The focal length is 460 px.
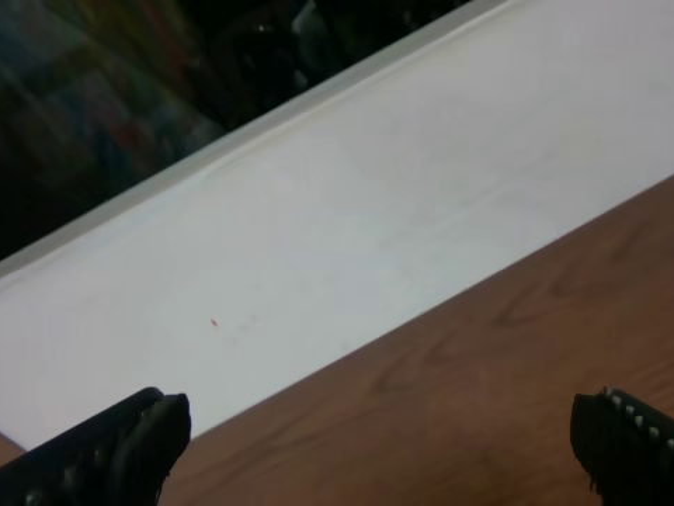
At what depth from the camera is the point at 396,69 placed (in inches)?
22.52

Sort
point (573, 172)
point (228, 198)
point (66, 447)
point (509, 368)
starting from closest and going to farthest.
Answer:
point (66, 447), point (509, 368), point (228, 198), point (573, 172)

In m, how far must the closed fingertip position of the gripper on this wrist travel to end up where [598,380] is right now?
0.50

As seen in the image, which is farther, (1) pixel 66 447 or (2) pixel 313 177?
(2) pixel 313 177

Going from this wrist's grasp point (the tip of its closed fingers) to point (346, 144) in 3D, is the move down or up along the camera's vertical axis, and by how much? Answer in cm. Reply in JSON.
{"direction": "up", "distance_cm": 17.7}

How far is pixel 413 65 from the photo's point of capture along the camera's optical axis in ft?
1.88

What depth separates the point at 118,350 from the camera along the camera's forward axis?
68.4cm

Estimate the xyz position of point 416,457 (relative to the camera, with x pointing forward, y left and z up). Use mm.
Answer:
(529, -94, -241)

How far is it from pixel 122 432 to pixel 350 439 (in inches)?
22.55

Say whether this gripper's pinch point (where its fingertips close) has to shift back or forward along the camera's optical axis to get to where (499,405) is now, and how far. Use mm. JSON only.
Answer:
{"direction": "forward", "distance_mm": 431}

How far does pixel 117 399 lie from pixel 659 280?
791mm

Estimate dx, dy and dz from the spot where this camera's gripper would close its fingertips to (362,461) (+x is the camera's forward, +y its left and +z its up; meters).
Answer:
(0.471, -0.024, -0.226)

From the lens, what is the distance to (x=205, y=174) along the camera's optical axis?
0.60 meters

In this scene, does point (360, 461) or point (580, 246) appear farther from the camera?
point (580, 246)

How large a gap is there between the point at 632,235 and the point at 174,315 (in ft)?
2.22

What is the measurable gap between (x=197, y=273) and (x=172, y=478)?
13.06 inches

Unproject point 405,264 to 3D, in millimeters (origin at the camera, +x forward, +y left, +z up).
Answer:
(692, -105, -18)

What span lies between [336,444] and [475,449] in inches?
7.58

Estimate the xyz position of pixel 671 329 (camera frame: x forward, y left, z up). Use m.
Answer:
(0.485, -0.385, -0.088)

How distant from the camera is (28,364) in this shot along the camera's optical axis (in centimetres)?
67.4

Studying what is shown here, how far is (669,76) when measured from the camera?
0.62 metres

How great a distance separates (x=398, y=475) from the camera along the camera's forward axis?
1.717ft

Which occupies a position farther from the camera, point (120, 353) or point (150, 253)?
point (120, 353)

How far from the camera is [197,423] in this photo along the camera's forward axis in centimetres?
76.1

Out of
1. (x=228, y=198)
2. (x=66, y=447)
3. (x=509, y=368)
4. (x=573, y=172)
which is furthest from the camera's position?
(x=573, y=172)

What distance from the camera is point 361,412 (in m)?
0.63

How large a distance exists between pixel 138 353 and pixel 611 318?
652 mm
